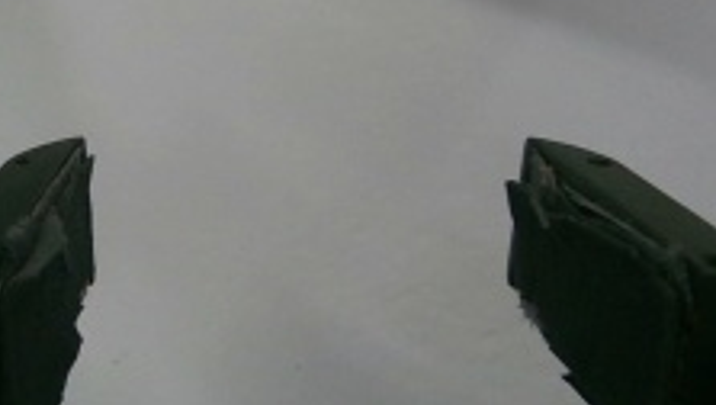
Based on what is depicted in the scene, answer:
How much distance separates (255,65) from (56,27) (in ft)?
0.229

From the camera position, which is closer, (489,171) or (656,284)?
(656,284)

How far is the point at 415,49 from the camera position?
0.201 metres

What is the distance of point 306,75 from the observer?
0.652 ft

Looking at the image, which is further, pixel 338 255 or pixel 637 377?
pixel 338 255

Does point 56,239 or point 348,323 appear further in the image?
point 348,323

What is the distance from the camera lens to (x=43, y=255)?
7.5 centimetres

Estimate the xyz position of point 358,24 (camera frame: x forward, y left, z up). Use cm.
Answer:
(20.6, 0.0, 5.3)

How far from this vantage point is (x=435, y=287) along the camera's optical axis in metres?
0.171

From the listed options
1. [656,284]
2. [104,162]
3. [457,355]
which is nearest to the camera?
[656,284]

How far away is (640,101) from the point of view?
191 mm

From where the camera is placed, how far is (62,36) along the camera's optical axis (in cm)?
21.0

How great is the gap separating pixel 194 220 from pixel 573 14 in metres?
0.120

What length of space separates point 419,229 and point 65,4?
0.449 ft

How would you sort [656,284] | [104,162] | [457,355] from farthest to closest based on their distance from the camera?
[104,162]
[457,355]
[656,284]

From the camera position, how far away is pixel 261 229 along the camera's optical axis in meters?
0.179

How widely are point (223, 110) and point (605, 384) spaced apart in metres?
0.136

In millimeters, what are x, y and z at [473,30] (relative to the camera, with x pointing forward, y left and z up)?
(203, -32, 49)

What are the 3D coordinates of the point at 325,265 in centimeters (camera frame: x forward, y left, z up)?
(17.4, 0.8, -1.5)

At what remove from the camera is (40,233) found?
0.250 ft

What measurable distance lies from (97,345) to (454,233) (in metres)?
0.091

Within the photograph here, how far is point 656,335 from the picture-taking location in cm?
7.6

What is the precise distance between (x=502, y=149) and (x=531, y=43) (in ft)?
0.115
